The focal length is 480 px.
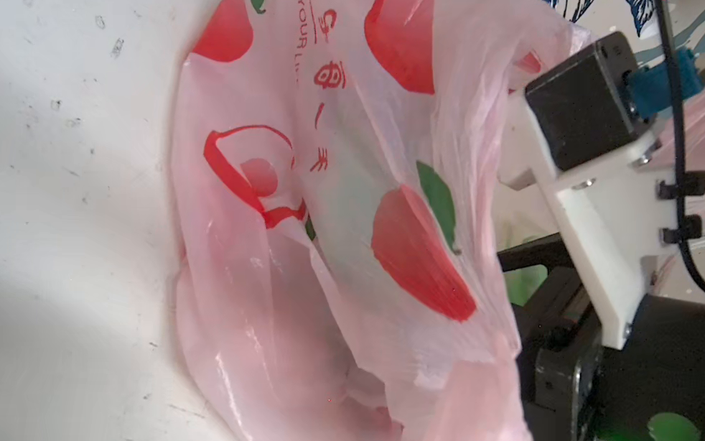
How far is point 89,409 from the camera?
15.1 centimetres

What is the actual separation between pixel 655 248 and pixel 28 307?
214 millimetres

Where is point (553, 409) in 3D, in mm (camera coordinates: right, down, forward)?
(67, 60, 158)

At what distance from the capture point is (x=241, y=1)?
239 mm

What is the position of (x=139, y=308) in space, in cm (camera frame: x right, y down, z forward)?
(-8.1, 3.2, 17.9)

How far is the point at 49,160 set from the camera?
6.67 inches

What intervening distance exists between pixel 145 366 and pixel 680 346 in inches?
7.47

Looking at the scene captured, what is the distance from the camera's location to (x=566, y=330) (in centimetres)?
16.6

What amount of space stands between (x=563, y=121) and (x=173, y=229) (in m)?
0.15

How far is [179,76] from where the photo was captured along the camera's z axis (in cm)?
23.9

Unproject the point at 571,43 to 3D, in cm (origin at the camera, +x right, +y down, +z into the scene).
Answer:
(7.0, -5.1, 16.6)

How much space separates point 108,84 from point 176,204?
0.168 feet

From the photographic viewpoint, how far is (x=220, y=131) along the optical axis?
0.22 meters

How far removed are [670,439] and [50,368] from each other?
0.680 feet

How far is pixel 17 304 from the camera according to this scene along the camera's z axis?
0.14m

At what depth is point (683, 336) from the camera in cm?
16.7

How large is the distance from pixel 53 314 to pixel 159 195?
0.217 ft

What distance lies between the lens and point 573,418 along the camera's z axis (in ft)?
0.52
